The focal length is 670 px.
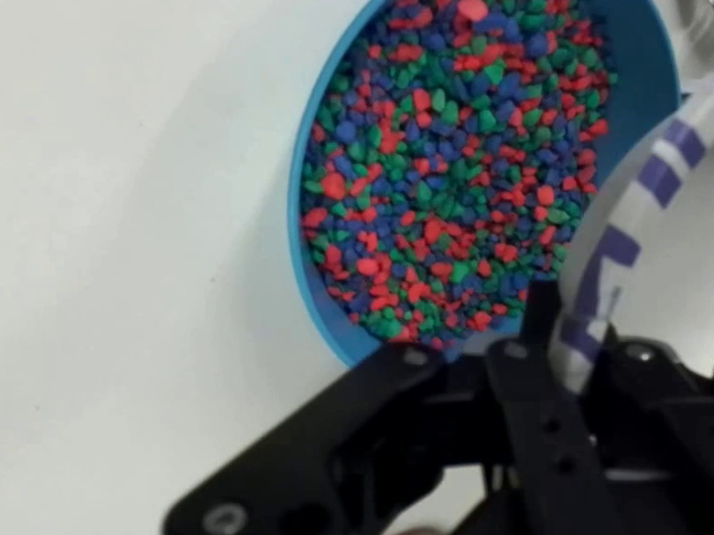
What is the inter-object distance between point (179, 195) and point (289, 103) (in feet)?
0.178

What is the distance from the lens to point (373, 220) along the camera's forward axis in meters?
0.247

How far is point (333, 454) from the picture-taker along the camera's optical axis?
0.098 metres

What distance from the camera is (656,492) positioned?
0.090 metres

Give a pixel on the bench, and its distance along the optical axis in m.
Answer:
[66, 252], 0.248 m

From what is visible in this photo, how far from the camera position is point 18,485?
0.889 feet

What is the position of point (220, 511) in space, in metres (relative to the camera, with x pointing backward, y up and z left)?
(-0.088, -0.031, 0.017)

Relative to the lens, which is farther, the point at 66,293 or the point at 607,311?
the point at 66,293

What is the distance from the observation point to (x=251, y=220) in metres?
0.275

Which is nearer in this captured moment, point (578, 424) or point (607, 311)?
point (578, 424)

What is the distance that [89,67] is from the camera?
0.756 ft

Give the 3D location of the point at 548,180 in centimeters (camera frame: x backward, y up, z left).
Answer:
(-28.4, 3.8, -8.3)

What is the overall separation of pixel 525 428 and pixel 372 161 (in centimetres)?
15.9

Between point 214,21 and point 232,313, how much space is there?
114 mm

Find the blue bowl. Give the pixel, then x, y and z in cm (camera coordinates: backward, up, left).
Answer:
(642, 69), at (-26.4, 8.1, -11.6)

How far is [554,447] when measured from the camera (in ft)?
0.296

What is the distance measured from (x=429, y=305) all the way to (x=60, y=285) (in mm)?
139

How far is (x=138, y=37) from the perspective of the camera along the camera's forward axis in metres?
0.234

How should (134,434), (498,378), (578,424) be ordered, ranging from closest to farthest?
(578,424) < (498,378) < (134,434)
